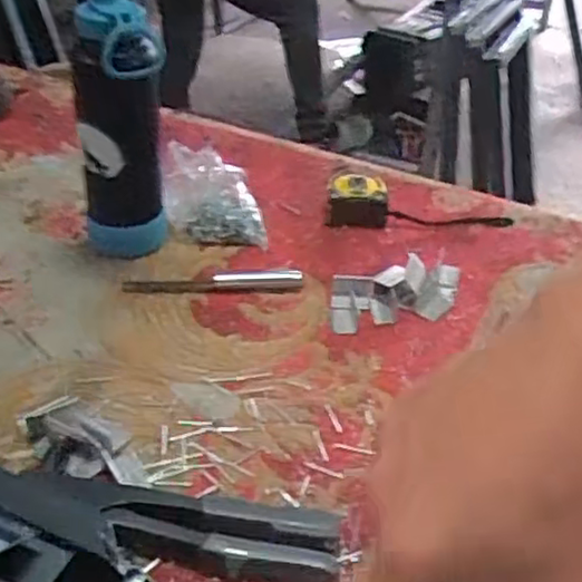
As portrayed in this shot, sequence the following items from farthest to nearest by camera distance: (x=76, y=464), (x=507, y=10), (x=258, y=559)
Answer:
(x=507, y=10) → (x=76, y=464) → (x=258, y=559)

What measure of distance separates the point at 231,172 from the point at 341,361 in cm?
30.4

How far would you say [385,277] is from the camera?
2.715 ft

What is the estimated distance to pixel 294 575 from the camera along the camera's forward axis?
554 mm

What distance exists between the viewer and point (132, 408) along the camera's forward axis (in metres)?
0.686

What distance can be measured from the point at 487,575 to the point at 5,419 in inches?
20.89

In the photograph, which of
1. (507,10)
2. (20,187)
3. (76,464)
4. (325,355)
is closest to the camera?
(76,464)

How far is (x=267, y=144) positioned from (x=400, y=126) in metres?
1.764

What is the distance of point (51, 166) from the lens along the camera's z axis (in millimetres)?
1042

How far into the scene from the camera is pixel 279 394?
2.339ft

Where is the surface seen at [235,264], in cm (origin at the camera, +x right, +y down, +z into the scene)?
(-6.4, -3.0, 87.8)

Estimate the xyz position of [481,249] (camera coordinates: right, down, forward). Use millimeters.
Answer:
(229, -51, 924)

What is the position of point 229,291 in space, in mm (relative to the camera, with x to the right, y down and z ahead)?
(-68, 1, 832)

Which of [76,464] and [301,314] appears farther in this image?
[301,314]

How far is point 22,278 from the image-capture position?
0.823 m

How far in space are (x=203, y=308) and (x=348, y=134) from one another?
1.819 m

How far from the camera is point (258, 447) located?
2.156 ft

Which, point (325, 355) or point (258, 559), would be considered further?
point (325, 355)

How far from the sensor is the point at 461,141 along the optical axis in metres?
2.873

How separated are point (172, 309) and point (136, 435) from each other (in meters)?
0.180

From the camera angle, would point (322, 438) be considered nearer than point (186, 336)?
Yes

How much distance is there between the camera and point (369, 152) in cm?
260.3

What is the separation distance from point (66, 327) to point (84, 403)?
0.127m
